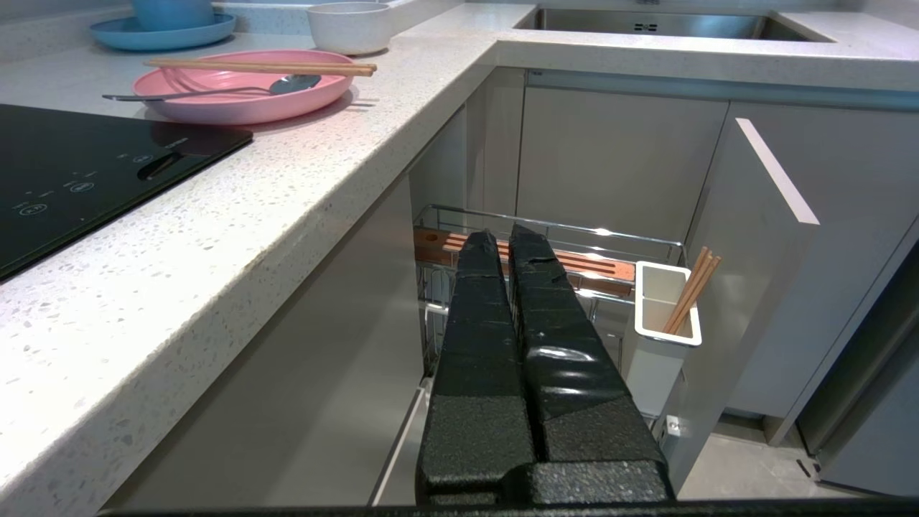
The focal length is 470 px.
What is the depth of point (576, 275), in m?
0.674
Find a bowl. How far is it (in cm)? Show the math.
Pixel: (349, 24)
Edge pixels: (311, 31), (391, 26)
Size in the image = √((391 - 311)² + (31 - 26)²) = 80 px
Actual size ≈ 10.6 cm
Depth = focal length · actual size / size in the image = 470 · 10.6 / 80 = 62.3 cm
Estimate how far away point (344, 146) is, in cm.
36.0
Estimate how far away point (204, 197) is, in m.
0.292
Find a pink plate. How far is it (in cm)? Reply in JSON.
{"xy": [227, 108], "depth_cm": 37.1}
